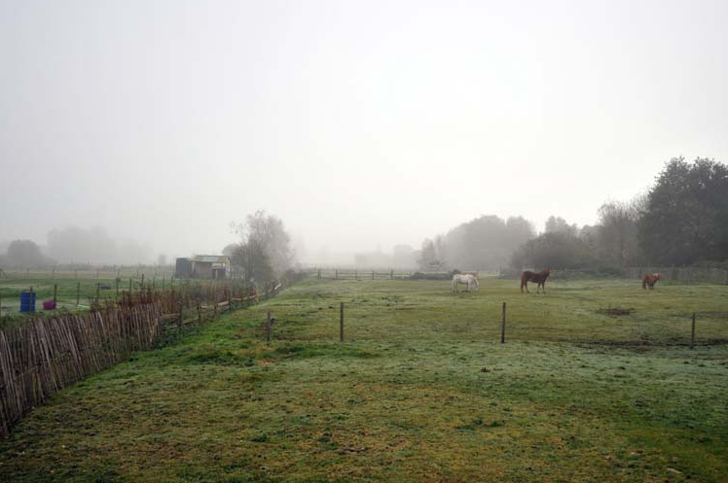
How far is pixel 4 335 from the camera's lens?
786 cm

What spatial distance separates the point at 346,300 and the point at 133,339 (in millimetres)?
16807

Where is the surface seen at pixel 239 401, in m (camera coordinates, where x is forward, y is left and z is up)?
(9.71, 2.58, -3.36)

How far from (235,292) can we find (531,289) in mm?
24980

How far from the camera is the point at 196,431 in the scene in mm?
8025

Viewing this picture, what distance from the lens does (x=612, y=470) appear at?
6.40m

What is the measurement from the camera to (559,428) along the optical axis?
805 cm

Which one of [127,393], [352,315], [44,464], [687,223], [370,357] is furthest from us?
[687,223]

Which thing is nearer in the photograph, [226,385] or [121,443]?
[121,443]

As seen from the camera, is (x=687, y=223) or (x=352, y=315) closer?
(x=352, y=315)

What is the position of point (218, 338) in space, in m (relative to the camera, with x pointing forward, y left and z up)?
(16.97, 5.29, -3.56)

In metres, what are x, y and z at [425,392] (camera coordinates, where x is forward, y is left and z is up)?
(10.28, -1.38, -3.37)

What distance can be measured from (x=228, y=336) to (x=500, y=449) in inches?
492

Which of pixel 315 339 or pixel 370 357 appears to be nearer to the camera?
pixel 370 357

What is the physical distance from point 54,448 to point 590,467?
8.10 meters

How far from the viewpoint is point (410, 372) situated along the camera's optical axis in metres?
12.0

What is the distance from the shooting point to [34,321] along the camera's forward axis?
9304mm

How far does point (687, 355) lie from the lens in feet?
46.4

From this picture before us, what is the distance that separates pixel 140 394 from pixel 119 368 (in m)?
3.01

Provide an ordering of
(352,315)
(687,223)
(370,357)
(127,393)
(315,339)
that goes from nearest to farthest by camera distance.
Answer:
(127,393) → (370,357) → (315,339) → (352,315) → (687,223)

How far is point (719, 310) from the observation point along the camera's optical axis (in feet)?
76.2

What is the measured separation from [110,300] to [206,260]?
58.6 m

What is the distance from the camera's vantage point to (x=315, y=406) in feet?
30.5
